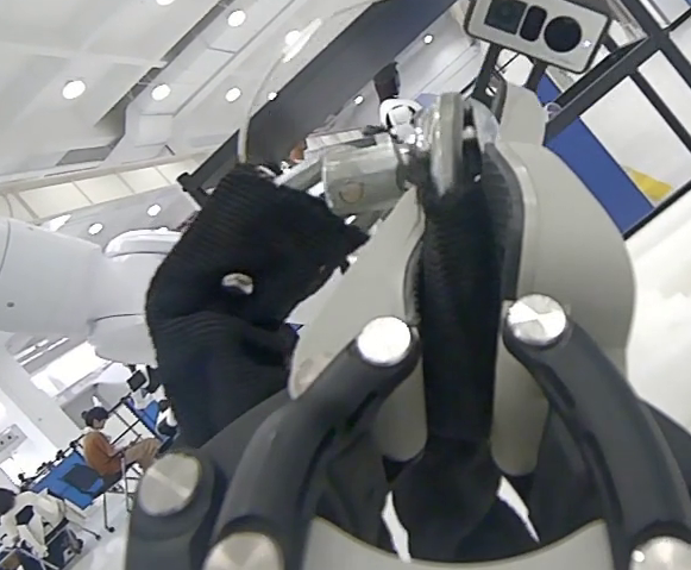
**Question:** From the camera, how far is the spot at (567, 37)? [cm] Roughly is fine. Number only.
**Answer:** 24

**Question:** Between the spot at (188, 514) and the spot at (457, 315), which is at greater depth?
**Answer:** spot at (457, 315)

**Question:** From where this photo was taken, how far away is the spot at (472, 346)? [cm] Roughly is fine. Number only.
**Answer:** 11

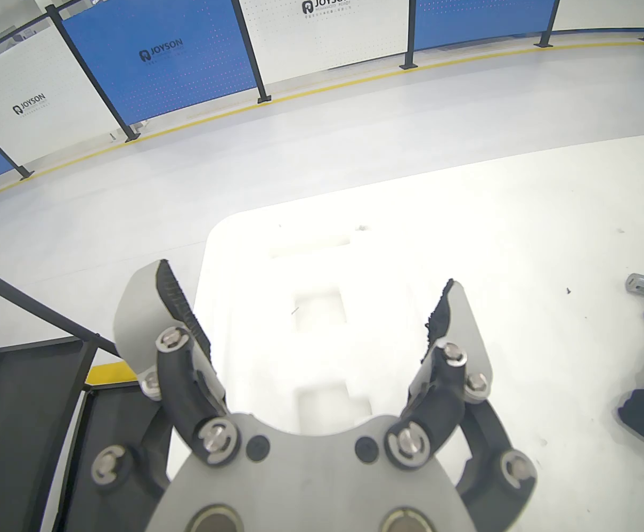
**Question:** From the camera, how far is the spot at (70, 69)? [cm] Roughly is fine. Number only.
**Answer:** 191

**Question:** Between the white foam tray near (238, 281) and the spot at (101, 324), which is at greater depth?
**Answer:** spot at (101, 324)

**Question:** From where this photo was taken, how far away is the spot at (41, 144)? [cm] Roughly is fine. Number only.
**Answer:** 230

